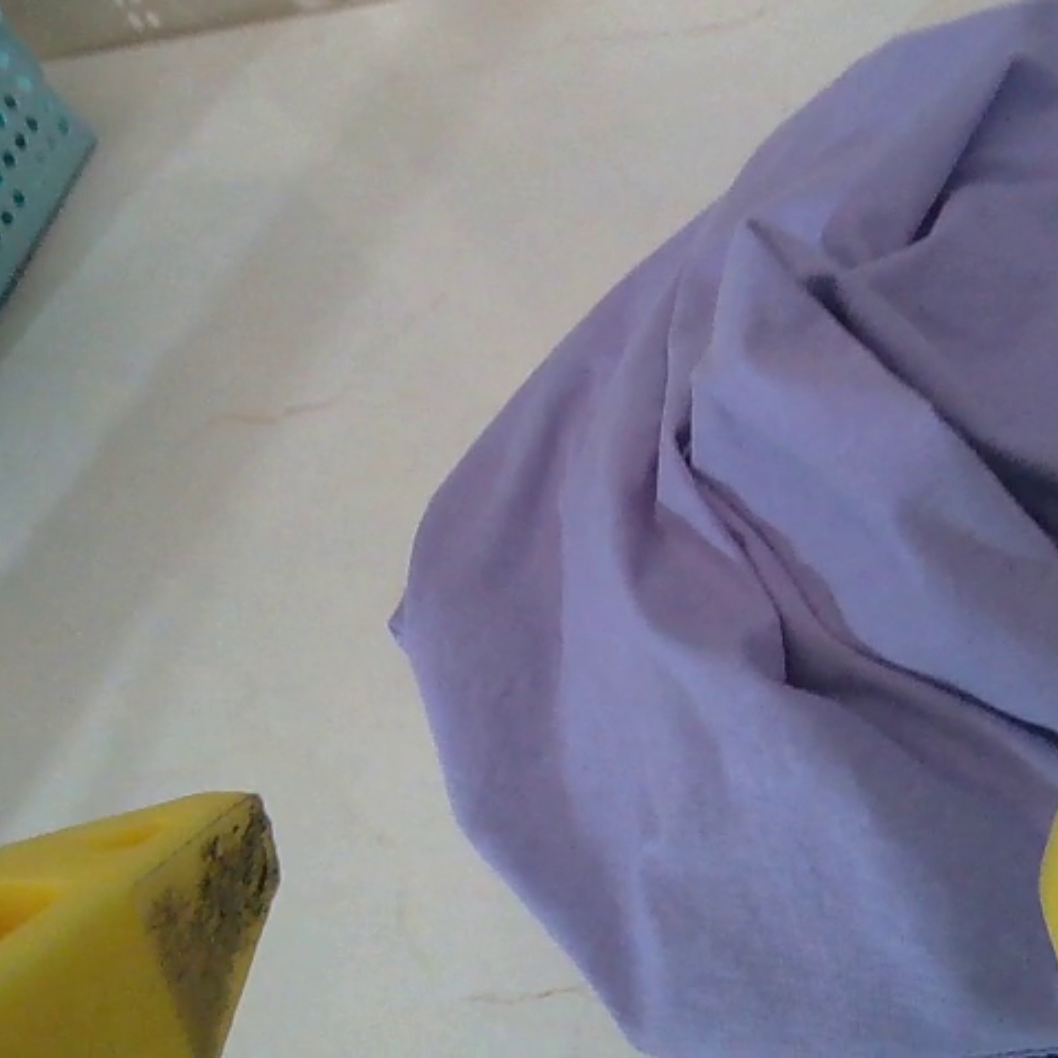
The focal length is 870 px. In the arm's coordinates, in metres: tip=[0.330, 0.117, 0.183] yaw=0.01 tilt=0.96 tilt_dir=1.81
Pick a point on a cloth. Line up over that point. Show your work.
Cloth: pixel (805, 589)
Where the gripper would land: (813, 898)
Gap right in the image: about 0.007 m
Gap up in the image: about 0.066 m
Image right, in the arm's axes = (cos(yaw), sin(yaw)) = (cos(0.01), sin(0.01)) = (1.000, 0.010)
Image up, in the arm's axes = (-sin(yaw), cos(yaw)) = (-0.010, 1.000)
Move = gap right * image right + gap up * image up = 0.007 * (1.000, 0.010) + 0.066 * (-0.010, 1.000) = (0.006, 0.066) m
New position = tip + move = (0.330, 0.117) + (0.006, 0.066) = (0.336, 0.183) m
Length of the move = sqrt(0.006^2 + 0.066^2) = 0.066 m
Lined up before the move (within 0.02 m)? 0.066 >= 0.02, so no
